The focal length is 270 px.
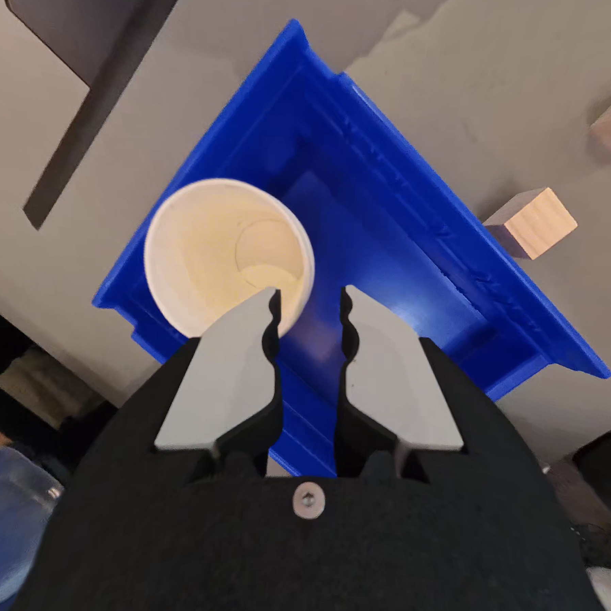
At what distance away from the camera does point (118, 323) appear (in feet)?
1.04

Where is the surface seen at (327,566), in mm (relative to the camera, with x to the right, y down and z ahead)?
(4, 40, 41)

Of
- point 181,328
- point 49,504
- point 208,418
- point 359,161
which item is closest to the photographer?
point 208,418

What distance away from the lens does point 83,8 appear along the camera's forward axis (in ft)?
0.79

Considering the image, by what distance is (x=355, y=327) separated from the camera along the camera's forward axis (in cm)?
9.7

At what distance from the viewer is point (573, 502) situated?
3.535ft

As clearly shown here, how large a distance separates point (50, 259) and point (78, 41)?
0.20m

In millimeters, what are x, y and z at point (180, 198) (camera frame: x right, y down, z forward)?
(-63, -54, 143)

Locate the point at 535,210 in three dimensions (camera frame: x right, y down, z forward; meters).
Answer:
(0.177, -0.072, 0.206)

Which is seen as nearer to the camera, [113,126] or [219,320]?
[219,320]

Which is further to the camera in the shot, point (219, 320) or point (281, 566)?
point (219, 320)

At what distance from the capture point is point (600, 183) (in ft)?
0.75

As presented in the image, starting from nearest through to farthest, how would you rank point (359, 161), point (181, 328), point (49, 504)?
point (181, 328)
point (359, 161)
point (49, 504)

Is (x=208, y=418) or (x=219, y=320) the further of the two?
(x=219, y=320)

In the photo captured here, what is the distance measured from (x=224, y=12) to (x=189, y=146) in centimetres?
10.5

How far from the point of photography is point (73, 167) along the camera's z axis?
0.28 metres

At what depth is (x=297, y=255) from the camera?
0.509ft

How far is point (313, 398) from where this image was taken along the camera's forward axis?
0.30 metres

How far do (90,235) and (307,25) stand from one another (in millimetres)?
282

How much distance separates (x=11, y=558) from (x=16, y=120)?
413 mm

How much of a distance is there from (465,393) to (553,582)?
0.04 m

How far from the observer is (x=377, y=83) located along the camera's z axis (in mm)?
230

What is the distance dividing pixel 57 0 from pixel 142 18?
74mm
